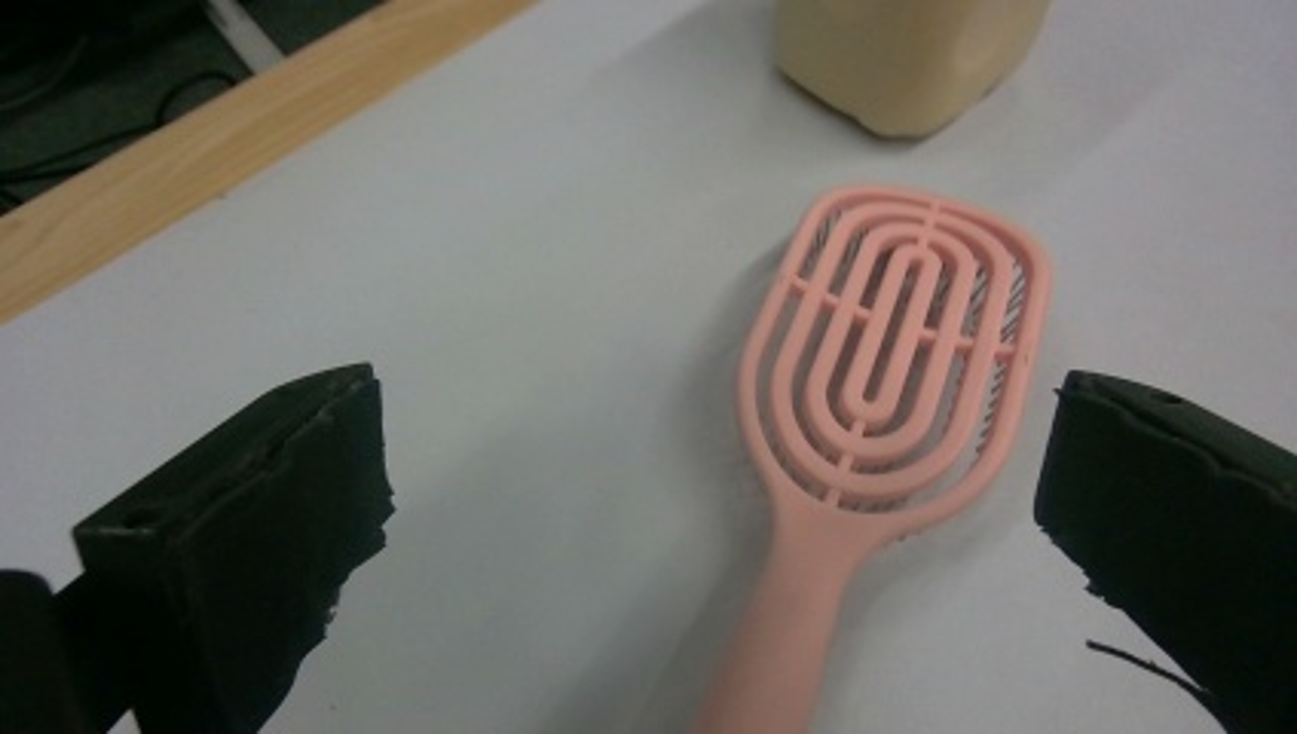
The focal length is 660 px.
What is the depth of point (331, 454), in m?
0.07
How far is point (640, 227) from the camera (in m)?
0.25
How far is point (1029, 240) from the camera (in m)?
0.19
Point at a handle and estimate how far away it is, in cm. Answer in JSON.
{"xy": [763, 692], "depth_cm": 14.8}
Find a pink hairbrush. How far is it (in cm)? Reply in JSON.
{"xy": [888, 356], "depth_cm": 18.4}
